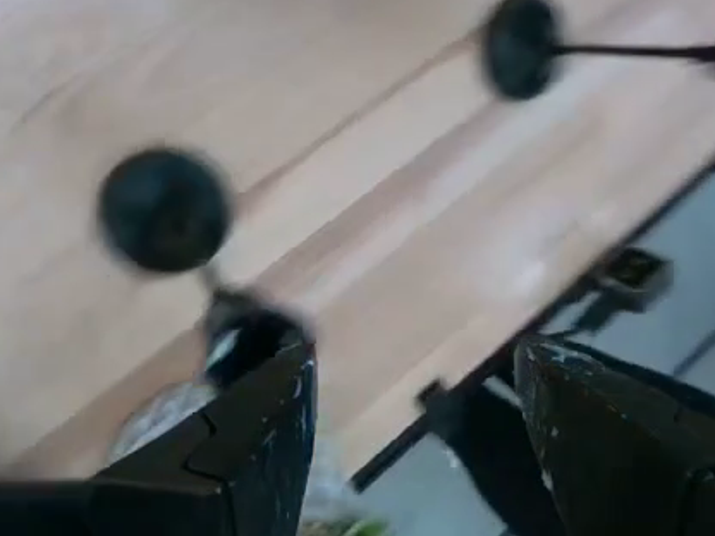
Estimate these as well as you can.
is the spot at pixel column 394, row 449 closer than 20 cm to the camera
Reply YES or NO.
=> NO
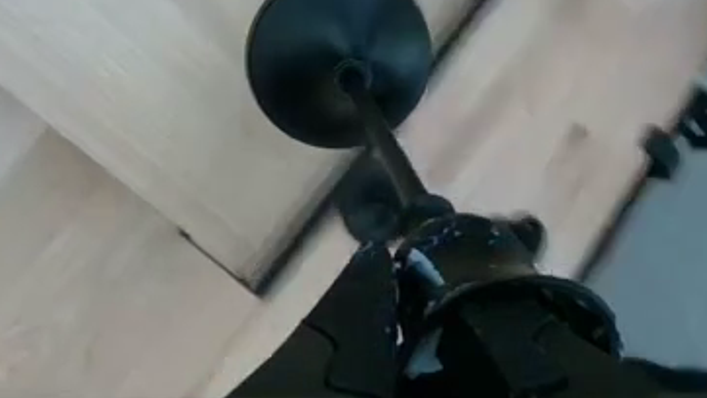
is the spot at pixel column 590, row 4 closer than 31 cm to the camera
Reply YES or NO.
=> NO
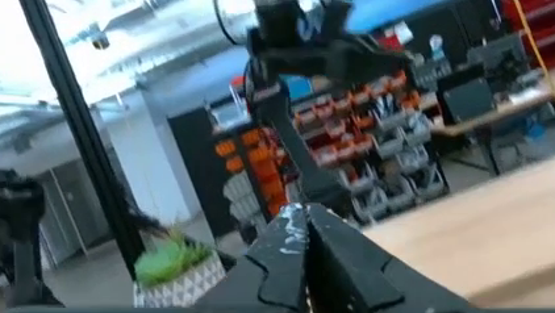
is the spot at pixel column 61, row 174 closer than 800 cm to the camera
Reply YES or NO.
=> YES
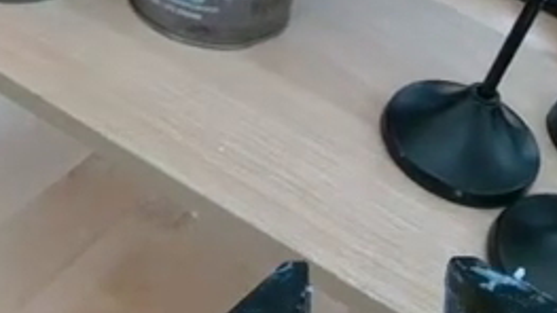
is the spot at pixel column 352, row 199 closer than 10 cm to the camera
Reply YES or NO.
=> NO
